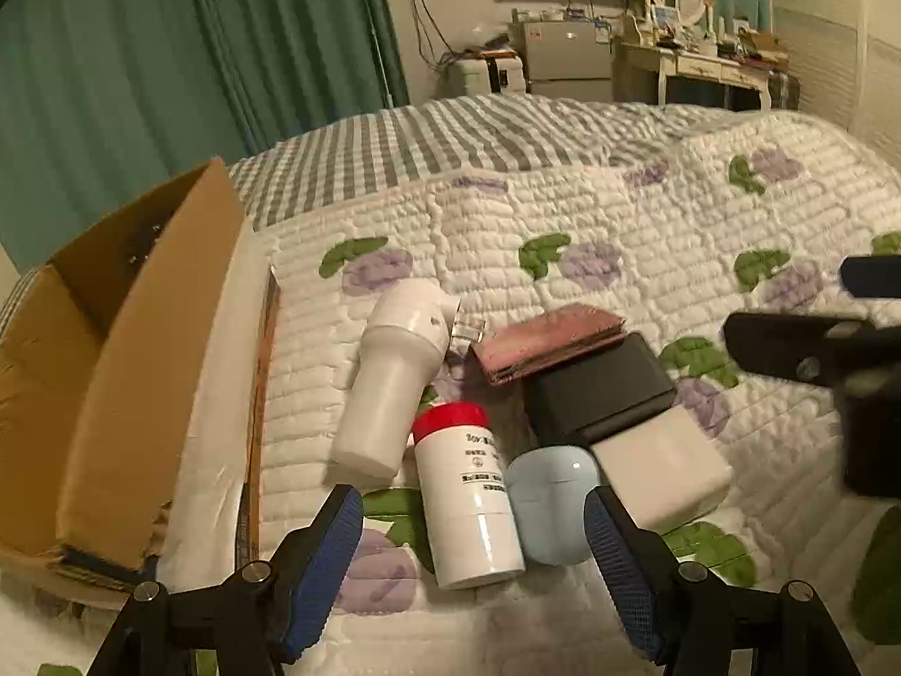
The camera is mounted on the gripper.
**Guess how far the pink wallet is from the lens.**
181 mm

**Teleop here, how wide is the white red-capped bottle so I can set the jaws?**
34 mm

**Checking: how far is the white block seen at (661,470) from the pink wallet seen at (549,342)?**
76 mm

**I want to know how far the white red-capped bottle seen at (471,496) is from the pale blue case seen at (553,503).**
32 mm

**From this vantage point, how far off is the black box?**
170 mm

